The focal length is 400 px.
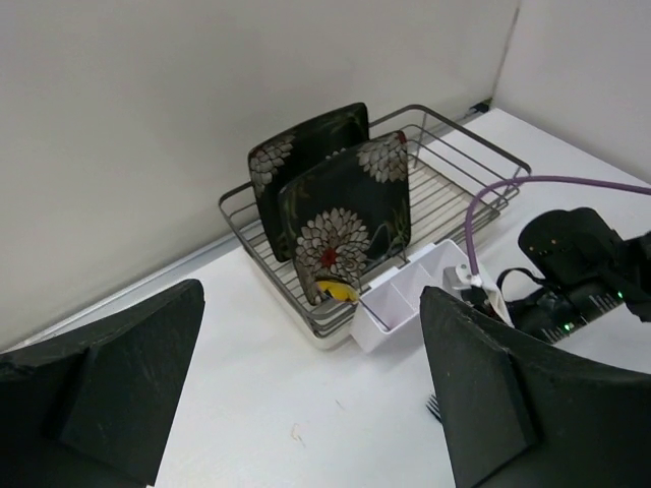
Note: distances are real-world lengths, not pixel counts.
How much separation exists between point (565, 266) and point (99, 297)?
650 millimetres

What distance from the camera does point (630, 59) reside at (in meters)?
0.700

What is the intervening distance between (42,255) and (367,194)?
1.464ft

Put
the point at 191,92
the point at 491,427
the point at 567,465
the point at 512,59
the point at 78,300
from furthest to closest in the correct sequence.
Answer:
the point at 512,59 → the point at 78,300 → the point at 191,92 → the point at 491,427 → the point at 567,465

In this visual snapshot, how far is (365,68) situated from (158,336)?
0.656 metres

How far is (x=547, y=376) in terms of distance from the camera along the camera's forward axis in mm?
65

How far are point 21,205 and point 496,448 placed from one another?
573mm

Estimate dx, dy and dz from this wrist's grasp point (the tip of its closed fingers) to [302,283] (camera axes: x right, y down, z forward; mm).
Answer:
(-23, 28, 359)

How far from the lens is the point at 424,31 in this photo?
0.696m

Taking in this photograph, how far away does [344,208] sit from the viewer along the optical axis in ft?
1.697

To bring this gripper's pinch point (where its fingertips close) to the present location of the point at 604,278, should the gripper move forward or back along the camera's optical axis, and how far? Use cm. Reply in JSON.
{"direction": "forward", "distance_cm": 23.1}

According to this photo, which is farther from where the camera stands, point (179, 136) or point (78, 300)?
point (78, 300)

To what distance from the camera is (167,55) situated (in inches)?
18.48

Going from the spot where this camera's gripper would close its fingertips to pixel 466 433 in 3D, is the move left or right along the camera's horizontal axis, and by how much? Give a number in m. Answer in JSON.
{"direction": "right", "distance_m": 0.042}

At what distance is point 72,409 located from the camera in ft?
0.248

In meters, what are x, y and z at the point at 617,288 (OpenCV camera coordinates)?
(0.278, 0.039, 0.376)

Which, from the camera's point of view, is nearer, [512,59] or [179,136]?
[179,136]

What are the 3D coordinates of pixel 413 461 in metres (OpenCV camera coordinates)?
(0.104, 0.252, 0.467)

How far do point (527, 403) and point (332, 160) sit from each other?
1.338 feet

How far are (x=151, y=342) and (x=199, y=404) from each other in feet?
1.517

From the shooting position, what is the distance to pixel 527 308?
42.1cm

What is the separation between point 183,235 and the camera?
66.2 cm

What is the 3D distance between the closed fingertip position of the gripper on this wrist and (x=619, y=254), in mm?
368

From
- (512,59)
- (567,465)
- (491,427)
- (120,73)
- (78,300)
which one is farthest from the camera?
(512,59)

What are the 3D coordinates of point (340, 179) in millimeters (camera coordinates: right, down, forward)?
(18, -83, 488)

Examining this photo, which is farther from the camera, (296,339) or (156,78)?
(296,339)

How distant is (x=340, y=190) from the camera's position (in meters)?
0.497
